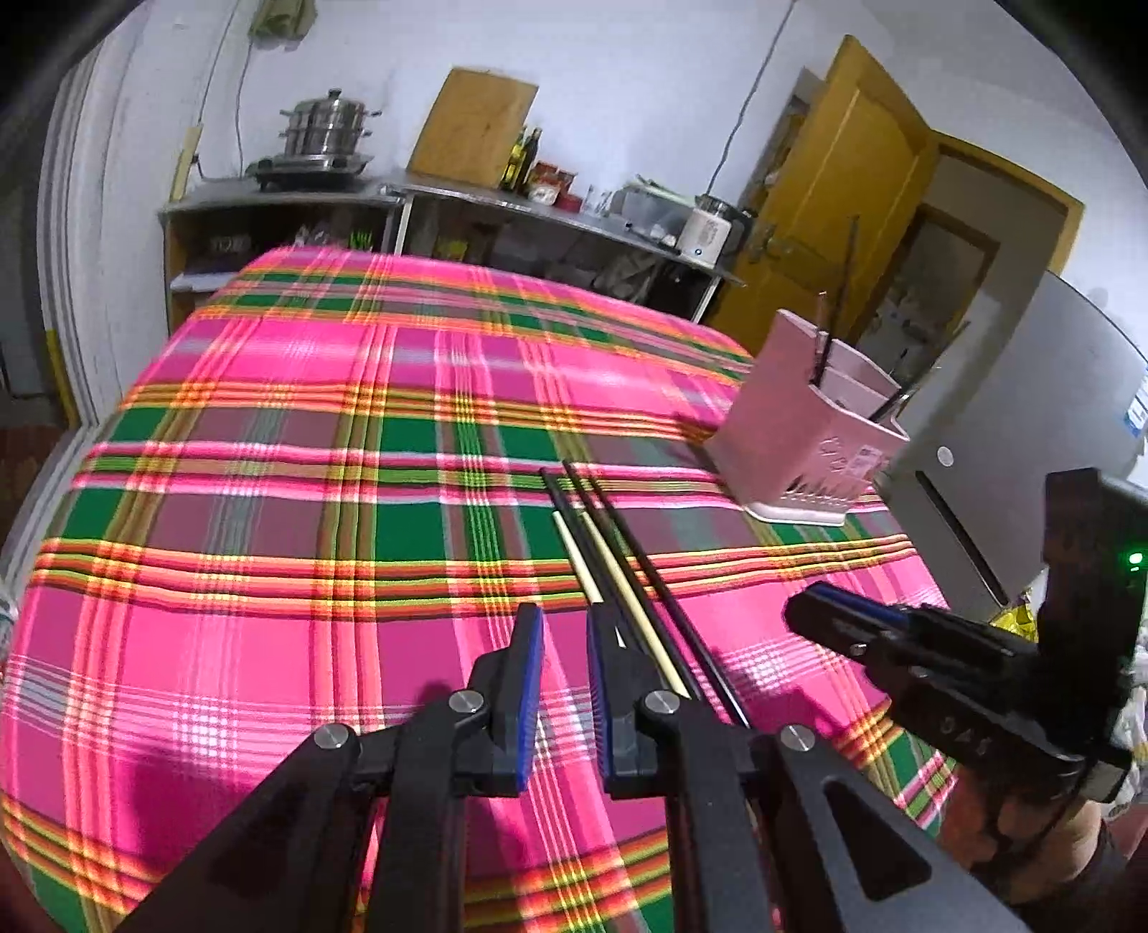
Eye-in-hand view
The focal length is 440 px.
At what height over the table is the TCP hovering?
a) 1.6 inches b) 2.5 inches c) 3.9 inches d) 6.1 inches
b) 2.5 inches
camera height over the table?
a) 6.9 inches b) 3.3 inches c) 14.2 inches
a) 6.9 inches
